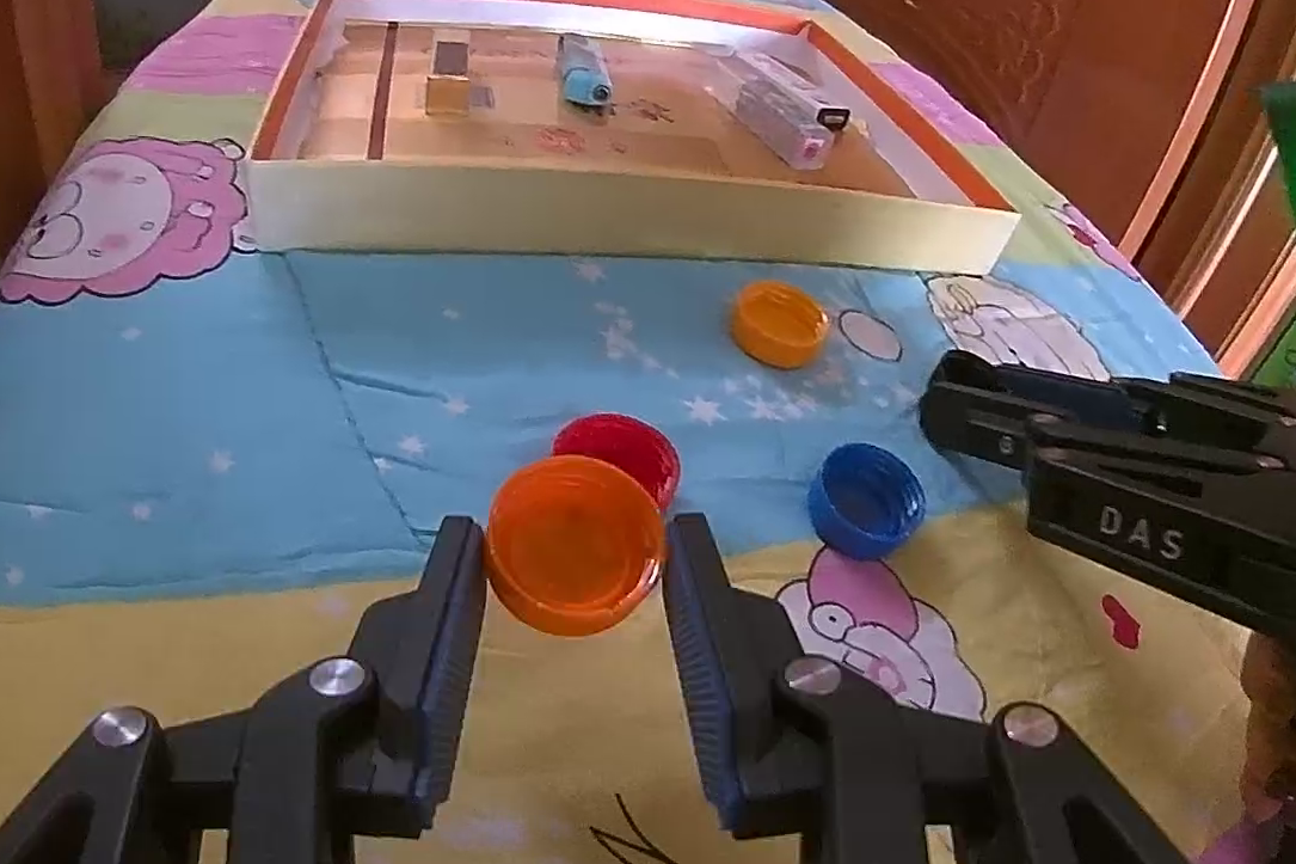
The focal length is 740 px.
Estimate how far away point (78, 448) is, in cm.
15.3
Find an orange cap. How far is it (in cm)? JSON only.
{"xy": [576, 544], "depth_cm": 12.0}
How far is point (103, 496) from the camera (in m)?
0.145
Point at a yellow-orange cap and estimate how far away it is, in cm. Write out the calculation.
Position in the image: (777, 323)
Edges: (734, 296), (819, 353)
Apparent size = sqrt((819 - 734)^2 + (353 - 296)^2) = 102 px
True size ≈ 3.1 cm
Distance from the camera = focal length * true size / apparent size = 740 * 3.1 / 102 = 22.5 cm
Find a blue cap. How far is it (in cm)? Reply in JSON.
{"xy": [866, 500], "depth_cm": 18.2}
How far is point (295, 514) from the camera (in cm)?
15.4
